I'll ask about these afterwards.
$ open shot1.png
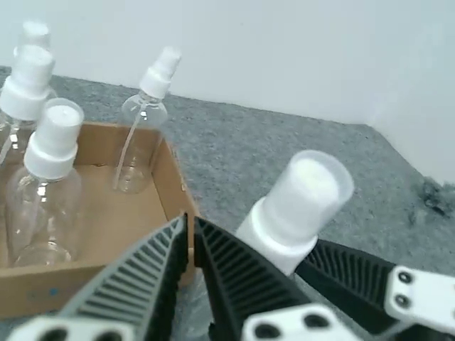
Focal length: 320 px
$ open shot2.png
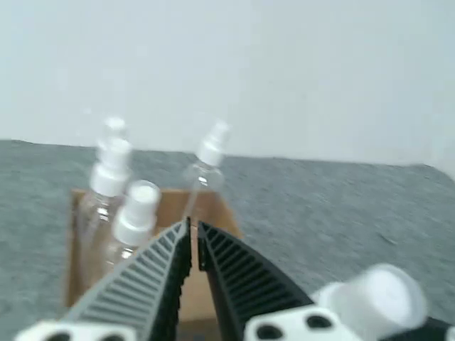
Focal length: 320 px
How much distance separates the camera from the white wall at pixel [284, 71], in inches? 22.4 in
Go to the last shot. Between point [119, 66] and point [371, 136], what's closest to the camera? point [119, 66]
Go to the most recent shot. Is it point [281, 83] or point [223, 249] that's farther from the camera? point [281, 83]
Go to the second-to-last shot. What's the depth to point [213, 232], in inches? 4.8 in
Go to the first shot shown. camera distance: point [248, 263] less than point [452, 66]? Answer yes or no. yes
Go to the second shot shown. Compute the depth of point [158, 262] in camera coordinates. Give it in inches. 4.0 in
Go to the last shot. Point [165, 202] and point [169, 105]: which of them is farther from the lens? point [169, 105]
